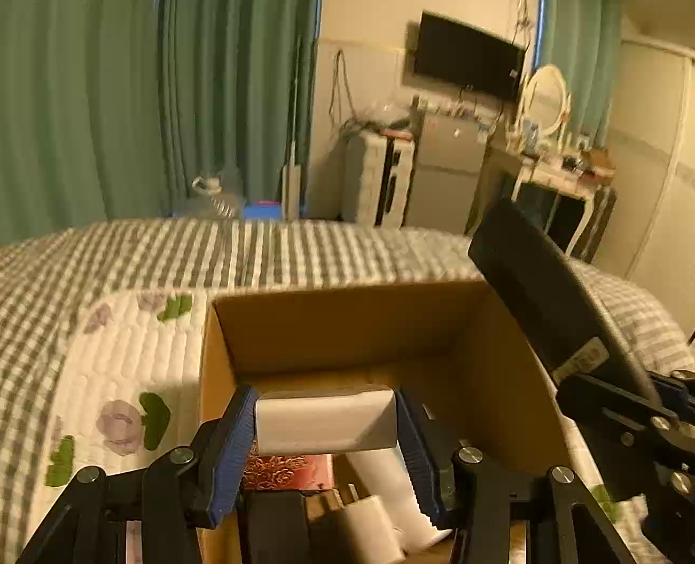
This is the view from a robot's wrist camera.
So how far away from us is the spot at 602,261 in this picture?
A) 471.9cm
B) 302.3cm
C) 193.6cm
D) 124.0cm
C
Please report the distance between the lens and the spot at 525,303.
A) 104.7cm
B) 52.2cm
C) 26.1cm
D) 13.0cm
D
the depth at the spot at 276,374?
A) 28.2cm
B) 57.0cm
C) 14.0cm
A
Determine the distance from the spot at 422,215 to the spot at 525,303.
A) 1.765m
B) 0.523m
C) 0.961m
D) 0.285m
A
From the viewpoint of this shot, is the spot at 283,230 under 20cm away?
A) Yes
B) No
B
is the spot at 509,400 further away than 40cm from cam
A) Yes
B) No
B
